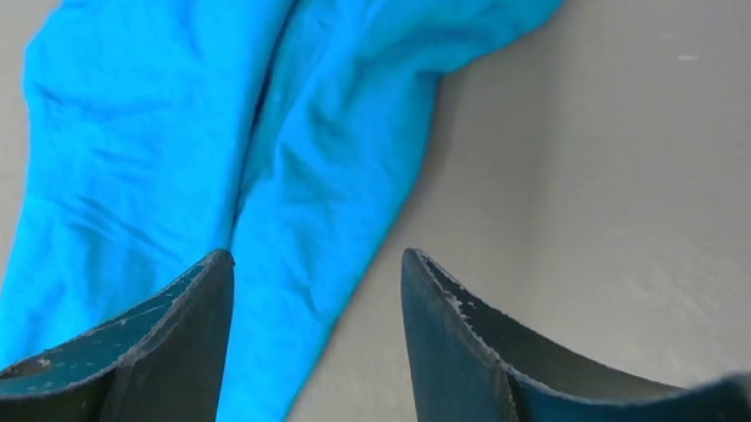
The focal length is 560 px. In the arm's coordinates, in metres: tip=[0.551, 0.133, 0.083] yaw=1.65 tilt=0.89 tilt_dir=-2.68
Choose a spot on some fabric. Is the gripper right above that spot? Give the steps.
Fabric: at (270, 0)
Spot straight below the gripper: (385, 233)
Gap right in the image ~ -0.033 m
Gap up in the image ~ 0.080 m
Image right, in the arm's axes = (cos(yaw), sin(yaw)) = (cos(1.65), sin(1.65)) = (-0.079, 0.997)
Image up, in the arm's axes = (-sin(yaw), cos(yaw)) = (-0.997, -0.079)
Move = gap right * image right + gap up * image up = -0.033 * (-0.079, 0.997) + 0.080 * (-0.997, -0.079) = (-0.077, -0.039) m
Target = tip + move = (0.551, 0.133) + (-0.077, -0.039) = (0.474, 0.094) m
Length of the move = sqrt((-0.077)**2 + (-0.039)**2) = 0.086 m
Lined up (within 0.02 m)? 0.086 >= 0.02, so no
